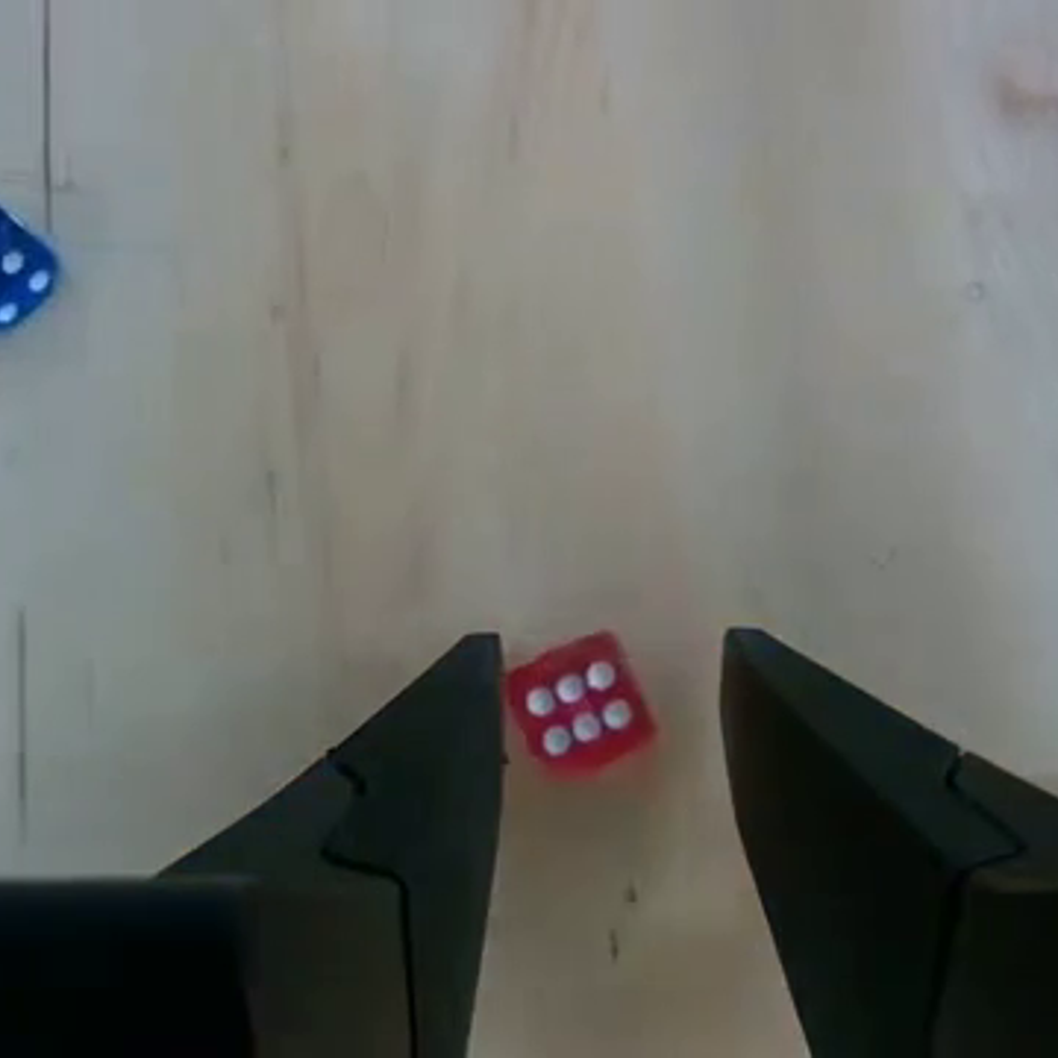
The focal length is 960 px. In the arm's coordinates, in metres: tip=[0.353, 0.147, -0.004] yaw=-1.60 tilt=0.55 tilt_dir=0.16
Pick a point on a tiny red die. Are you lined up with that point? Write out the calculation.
Tiny red die: at (580, 706)
Where the gripper would land: (637, 692)
Offset right in the image ≈ -0.007 m
Offset up in the image ≈ -0.001 m
Image right, in the arm's axes = (cos(yaw), sin(yaw)) = (cos(-1.60), sin(-1.60)) = (-0.029, -1.000)
Image up, in the arm's axes = (-sin(yaw), cos(yaw)) = (1.000, -0.029)
Move = offset right × image right + offset up × image up = -0.007 × (-0.029, -1.000) + (-0.001) × (1.000, -0.029) = (-0.001, 0.007) m
New position = tip + move = (0.353, 0.147) + (-0.001, 0.007) = (0.352, 0.154) m
Distance to move = √((-0.001)² + 0.007²) = 0.007 m
Lined up (within 0.02 m)? 0.007 < 0.02, so yes
